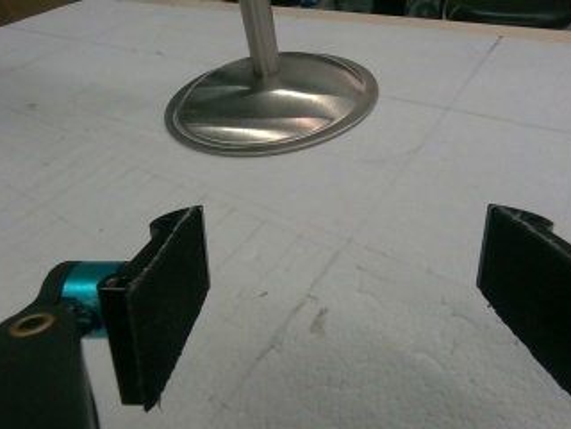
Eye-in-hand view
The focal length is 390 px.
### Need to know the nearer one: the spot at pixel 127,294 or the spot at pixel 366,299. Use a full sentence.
Between the spot at pixel 127,294 and the spot at pixel 366,299, the one that comes first in depth is the spot at pixel 127,294.

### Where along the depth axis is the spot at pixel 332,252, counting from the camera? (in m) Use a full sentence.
The spot at pixel 332,252 is at a depth of 0.162 meters.

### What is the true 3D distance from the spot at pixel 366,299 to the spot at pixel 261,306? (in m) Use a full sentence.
Going straight from the spot at pixel 366,299 to the spot at pixel 261,306 covers 0.040 meters.

